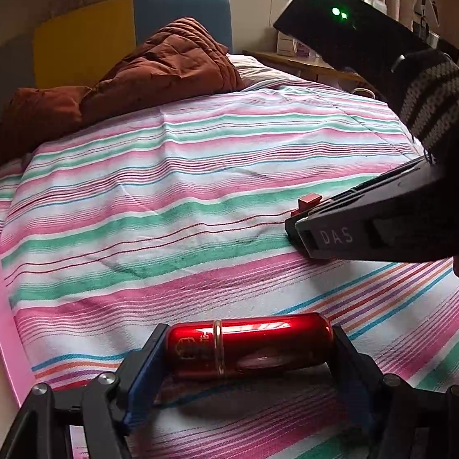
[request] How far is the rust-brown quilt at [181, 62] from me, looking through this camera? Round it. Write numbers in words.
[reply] Thirty-six centimetres.
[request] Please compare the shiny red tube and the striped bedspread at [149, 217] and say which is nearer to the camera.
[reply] The shiny red tube.
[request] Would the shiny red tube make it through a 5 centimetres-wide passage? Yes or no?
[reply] Yes.
